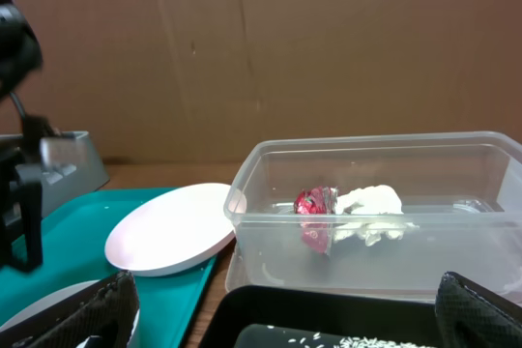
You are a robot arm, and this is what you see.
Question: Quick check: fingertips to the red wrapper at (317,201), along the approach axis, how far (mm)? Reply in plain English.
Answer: Measured along the approach axis, the fingertips are short of the red wrapper at (317,201) by 282 mm.

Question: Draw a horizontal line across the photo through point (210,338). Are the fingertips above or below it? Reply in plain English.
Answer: The fingertips appear above point (210,338) in the photo.

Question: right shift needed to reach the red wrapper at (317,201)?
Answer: Yep

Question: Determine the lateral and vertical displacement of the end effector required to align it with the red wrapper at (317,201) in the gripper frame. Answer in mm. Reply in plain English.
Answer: To line the gripper up with the red wrapper at (317,201) in its own frame, it should move 40 mm right and 131 mm down.

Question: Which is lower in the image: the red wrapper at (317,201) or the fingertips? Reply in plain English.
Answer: The fingertips are lower in the image.

